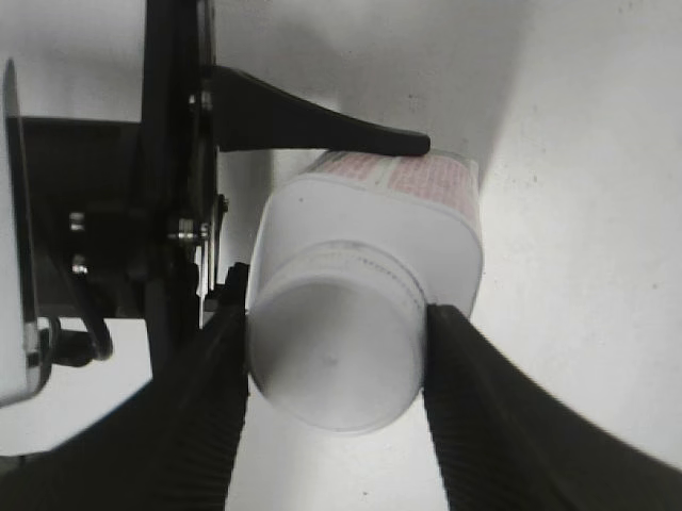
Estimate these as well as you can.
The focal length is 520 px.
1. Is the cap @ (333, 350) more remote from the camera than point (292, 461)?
no
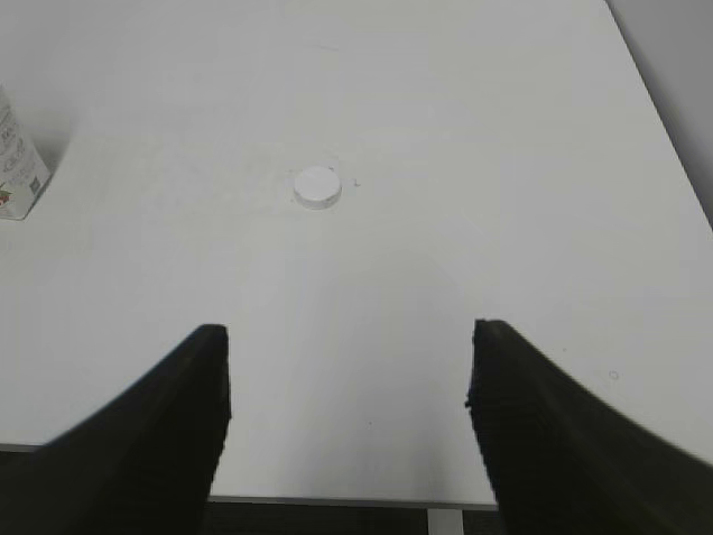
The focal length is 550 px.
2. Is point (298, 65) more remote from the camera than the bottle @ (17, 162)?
yes
